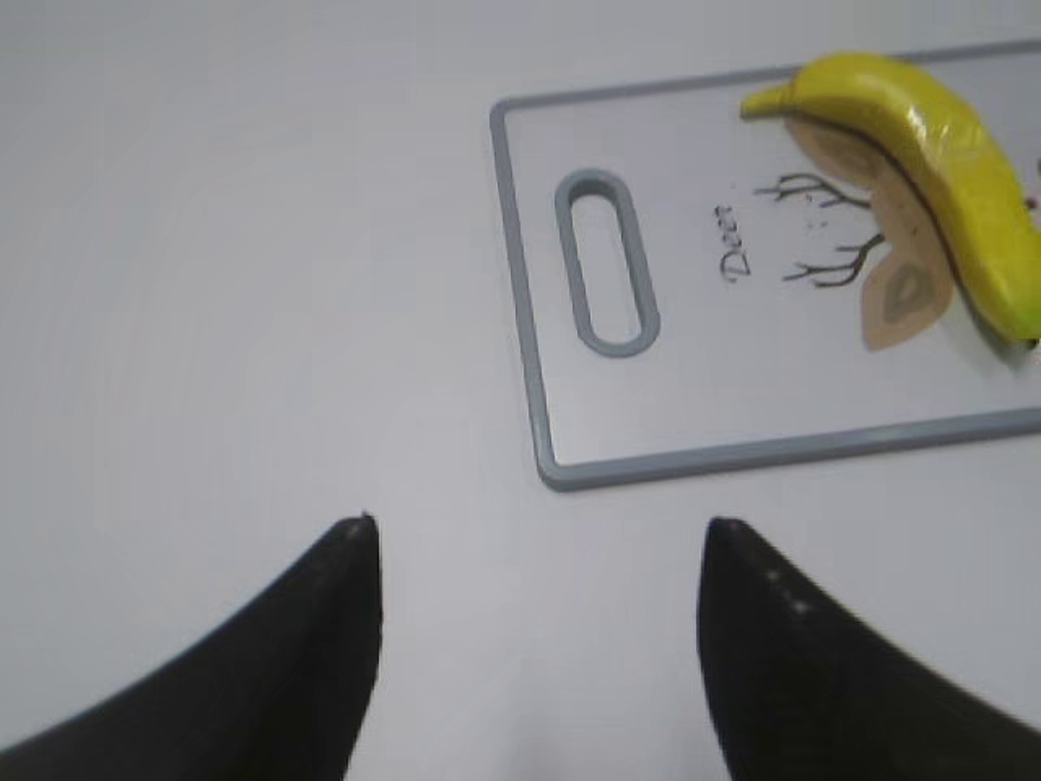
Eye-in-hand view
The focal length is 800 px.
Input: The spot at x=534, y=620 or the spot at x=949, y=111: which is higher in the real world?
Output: The spot at x=949, y=111.
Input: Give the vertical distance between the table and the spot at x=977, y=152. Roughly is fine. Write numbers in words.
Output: Four centimetres.
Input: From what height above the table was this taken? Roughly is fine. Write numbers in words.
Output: Thirty-four centimetres.
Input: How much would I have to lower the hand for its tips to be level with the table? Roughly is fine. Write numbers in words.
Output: Twenty-two centimetres.
